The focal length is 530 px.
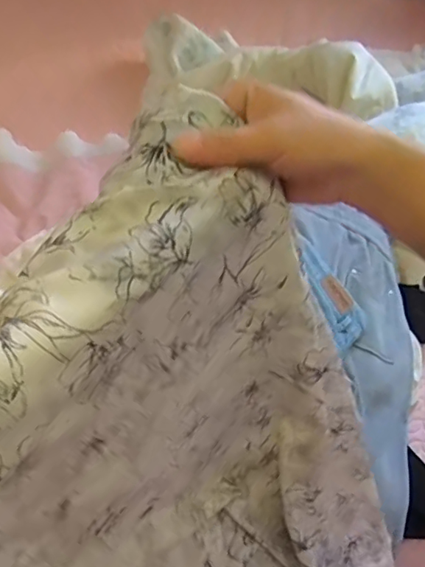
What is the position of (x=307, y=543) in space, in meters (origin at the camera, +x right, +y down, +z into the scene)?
(0.121, 0.333, 0.638)

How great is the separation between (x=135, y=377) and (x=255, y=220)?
12.2 centimetres

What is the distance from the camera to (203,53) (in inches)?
48.20

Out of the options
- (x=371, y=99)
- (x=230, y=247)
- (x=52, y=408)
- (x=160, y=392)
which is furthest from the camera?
(x=371, y=99)

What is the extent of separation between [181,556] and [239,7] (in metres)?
1.420

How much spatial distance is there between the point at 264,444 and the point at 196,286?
0.320m

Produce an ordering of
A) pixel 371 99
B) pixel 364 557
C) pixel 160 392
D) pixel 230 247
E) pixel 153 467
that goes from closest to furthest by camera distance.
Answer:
pixel 230 247, pixel 160 392, pixel 153 467, pixel 364 557, pixel 371 99

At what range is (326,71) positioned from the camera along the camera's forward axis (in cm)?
110.9

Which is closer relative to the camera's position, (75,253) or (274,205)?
(75,253)

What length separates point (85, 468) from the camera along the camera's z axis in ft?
1.086

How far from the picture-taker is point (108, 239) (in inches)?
11.33

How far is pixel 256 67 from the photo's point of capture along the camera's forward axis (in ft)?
3.916

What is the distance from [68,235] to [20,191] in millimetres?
775

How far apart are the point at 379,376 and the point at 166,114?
0.627 metres

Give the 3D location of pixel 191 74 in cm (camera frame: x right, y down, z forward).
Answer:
(-4.1, -43.1, 122.6)

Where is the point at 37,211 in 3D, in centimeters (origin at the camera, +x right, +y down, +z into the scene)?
(-29.9, -11.6, 98.4)

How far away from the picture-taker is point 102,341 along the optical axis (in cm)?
27.0

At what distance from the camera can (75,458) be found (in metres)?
0.315

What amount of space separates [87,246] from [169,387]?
0.437 ft

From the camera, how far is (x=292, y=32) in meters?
1.537

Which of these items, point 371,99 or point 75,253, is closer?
point 75,253

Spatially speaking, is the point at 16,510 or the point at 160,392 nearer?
the point at 16,510

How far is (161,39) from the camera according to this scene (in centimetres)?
128.7
